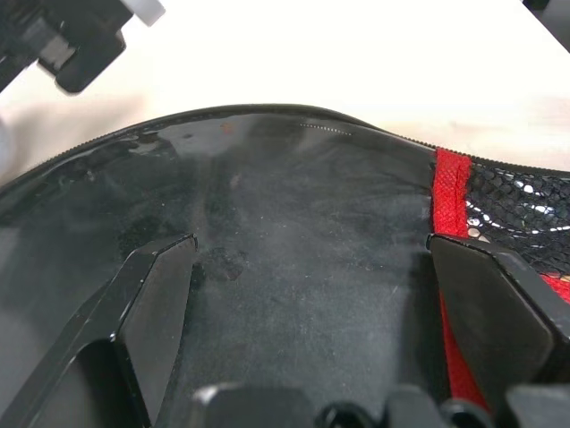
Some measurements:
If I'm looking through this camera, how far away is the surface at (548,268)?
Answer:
The surface at (548,268) lies at roughly 9.8 cm from the camera.
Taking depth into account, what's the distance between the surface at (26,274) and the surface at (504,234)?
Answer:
Measured point to point, the surface at (26,274) and the surface at (504,234) are 14.7 cm apart.
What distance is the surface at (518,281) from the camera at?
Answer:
The distance from the camera to the surface at (518,281) is 6.7 cm.
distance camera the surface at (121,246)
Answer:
The range from the camera to the surface at (121,246) is 11.5 cm.
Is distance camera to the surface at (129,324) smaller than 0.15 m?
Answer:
Yes
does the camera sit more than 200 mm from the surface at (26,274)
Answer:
No
